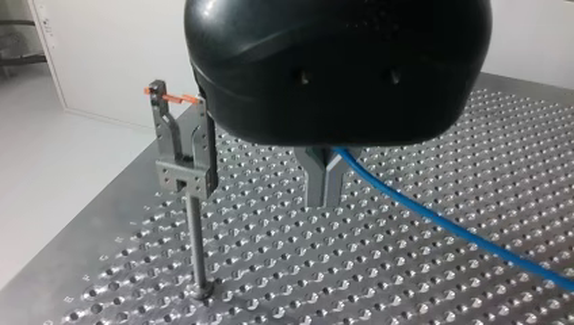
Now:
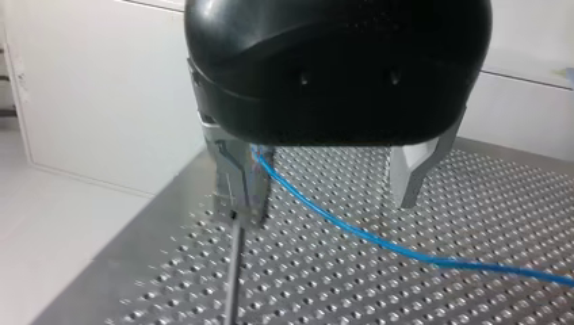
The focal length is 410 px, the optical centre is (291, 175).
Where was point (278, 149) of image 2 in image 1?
hidden
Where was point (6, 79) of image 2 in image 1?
[32, 24]
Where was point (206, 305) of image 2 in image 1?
[182, 261]
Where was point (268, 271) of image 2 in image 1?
[250, 226]
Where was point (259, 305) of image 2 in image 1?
[234, 260]
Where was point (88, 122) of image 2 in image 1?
[113, 65]
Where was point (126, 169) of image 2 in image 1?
hidden
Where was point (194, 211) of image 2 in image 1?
hidden
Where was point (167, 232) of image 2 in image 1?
[152, 187]
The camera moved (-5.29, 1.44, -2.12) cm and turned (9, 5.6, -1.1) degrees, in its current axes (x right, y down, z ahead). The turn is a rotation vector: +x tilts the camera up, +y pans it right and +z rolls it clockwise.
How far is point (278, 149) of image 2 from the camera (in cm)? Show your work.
Match in image 1: hidden, so can't triangulate
Depth by eye ≈ 57.9 cm
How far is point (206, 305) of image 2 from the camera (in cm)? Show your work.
Match in image 1: (182, 261)
Lens distortion: small
Without the rotation = (182, 261) rotated by (-9, -5.6, 1.1) degrees = (129, 333)
Disparity in x = 129 − 206 = -77 px
Pixels from centre = 129 − 291 = -162 px
Depth = (focal length × move right − pixels from centre × move ahead) ÷ disparity = (410 × (-5.29) − (-162) × (-2.12)) ÷ (-77) = (-2168.9 − 343.44) ÷ (-77) = -2512.34 ÷ (-77) = 32.6 cm
